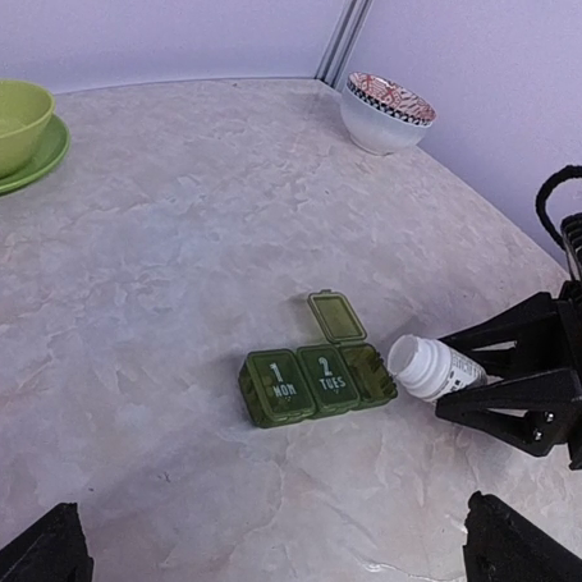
> If the gripper's shell got scuffed by the white bottle @ (426, 366), which side, right or left in the camera's view, would the scuff most likely be on? Answer in JSON.
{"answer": "right"}
> To close the horizontal gap between the white bottle @ (426, 366) and the gripper by moving only the white bottle @ (426, 366), should it be shifted right or left? Answer in JSON.
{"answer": "left"}
